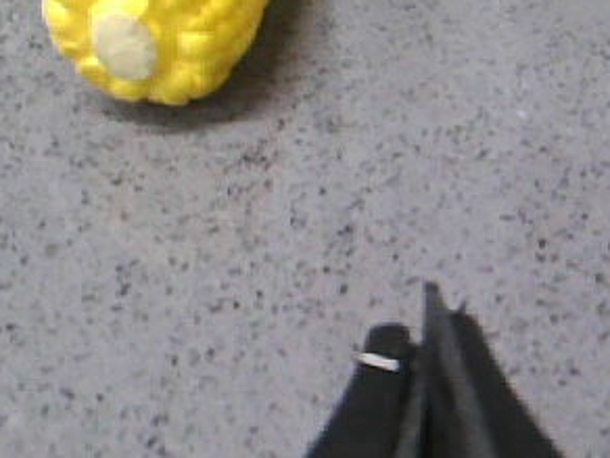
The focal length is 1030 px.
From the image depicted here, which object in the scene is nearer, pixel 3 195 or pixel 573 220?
pixel 573 220

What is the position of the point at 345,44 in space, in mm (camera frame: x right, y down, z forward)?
(11, -51, 282)

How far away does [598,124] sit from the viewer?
0.24 meters

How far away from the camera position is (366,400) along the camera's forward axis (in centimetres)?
9.6

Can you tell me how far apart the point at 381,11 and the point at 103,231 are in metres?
0.11

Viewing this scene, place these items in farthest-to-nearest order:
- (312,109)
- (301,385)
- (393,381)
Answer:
(312,109) > (301,385) > (393,381)

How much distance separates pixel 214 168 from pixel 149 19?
37 mm

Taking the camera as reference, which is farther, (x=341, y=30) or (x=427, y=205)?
(x=341, y=30)

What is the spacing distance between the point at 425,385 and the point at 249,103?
17.4cm

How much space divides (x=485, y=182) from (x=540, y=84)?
0.04 m

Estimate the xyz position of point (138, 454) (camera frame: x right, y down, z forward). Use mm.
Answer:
(-27, 37, 182)

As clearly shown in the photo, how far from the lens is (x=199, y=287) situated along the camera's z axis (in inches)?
8.35

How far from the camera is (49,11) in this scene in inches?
9.60

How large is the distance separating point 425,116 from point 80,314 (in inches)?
3.74

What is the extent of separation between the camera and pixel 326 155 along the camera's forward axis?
0.24m

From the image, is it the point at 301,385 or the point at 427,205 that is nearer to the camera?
the point at 301,385

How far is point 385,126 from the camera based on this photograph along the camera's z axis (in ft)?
0.82

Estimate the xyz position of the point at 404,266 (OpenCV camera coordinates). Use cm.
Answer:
(2.0, 0.8, 21.1)

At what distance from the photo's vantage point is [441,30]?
0.28m

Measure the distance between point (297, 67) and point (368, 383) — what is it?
185 mm

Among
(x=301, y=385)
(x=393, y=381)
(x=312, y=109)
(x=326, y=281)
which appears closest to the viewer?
(x=393, y=381)

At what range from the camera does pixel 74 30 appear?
0.795 feet

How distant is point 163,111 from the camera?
26.3 centimetres
